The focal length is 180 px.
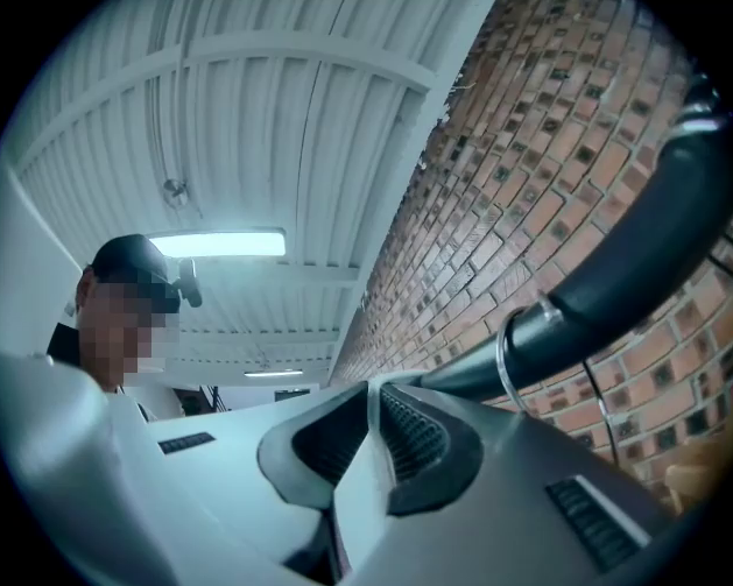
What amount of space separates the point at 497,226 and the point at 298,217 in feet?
4.52

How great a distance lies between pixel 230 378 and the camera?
11.154 ft

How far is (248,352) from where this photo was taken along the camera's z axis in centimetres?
309.2

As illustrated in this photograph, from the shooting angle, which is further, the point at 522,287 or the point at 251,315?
the point at 251,315

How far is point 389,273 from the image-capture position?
1.06 m

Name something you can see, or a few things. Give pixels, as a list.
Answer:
- rail (624, 265)

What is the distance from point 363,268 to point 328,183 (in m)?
0.76

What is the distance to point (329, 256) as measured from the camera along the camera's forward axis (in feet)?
5.73

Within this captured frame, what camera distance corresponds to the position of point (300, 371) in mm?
3240

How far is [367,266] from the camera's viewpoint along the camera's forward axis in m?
1.44

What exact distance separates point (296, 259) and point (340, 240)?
48.5cm

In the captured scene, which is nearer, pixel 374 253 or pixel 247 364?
pixel 374 253

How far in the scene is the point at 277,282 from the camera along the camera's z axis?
158.9 centimetres

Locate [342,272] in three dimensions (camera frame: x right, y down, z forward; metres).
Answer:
(-0.261, -0.223, 1.855)

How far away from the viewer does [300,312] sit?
2.41m

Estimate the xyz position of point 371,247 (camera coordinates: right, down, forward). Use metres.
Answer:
(0.037, -0.363, 1.378)

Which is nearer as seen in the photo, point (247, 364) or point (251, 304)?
point (251, 304)

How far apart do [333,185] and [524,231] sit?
1.26 meters
